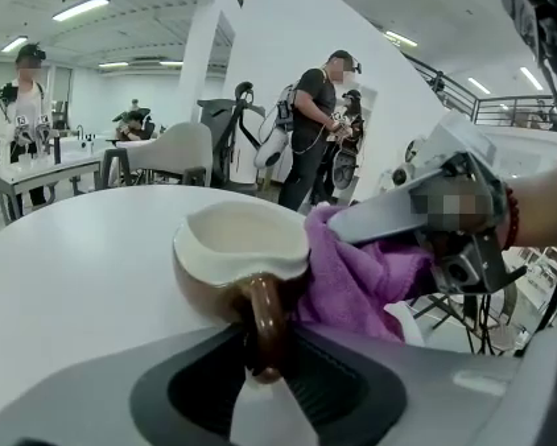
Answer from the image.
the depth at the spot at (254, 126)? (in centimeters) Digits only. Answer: 208
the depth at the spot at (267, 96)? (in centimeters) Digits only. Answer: 297
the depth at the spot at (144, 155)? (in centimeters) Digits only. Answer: 89
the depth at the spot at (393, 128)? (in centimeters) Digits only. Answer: 306
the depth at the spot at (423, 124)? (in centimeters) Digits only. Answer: 305
